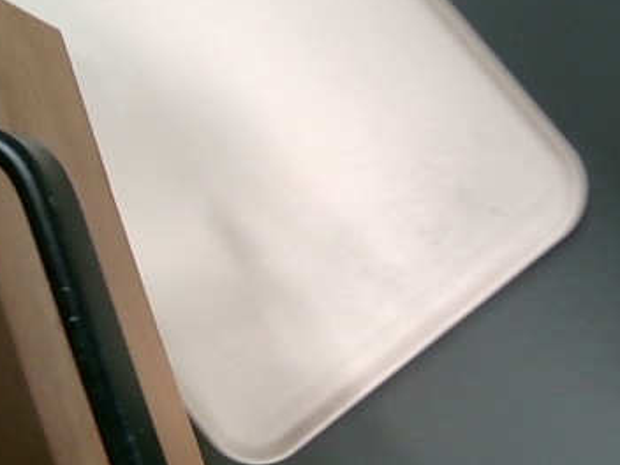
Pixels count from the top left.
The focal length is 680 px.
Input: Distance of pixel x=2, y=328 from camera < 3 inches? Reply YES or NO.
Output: NO
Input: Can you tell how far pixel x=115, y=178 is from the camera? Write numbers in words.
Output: seventeen inches
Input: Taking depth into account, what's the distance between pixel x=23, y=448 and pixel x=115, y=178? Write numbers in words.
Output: eleven inches
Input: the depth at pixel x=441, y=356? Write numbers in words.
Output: sixteen inches
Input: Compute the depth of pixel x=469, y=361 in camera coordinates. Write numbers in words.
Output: fifteen inches
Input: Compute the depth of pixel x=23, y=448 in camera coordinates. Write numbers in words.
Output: six inches
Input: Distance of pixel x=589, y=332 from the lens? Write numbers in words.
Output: fifteen inches
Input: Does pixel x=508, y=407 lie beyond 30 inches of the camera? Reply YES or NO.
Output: NO
